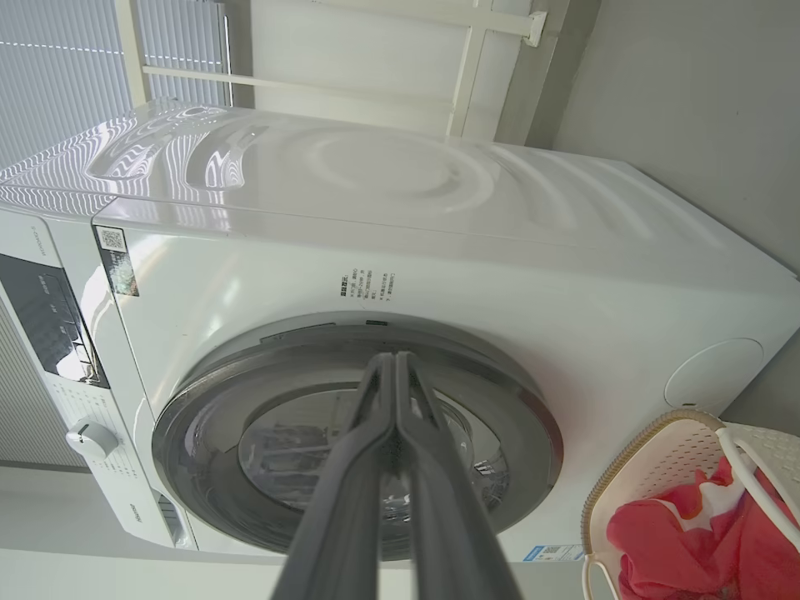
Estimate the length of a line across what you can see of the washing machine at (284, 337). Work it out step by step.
Actual size ≈ 78.5 cm
Edges: (4, 302), (736, 395)
Apparent size = √((736 - 4)² + (395 - 302)²) = 738 px
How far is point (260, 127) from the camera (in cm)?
60.4
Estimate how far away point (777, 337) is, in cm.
40.2
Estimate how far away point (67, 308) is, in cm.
40.3
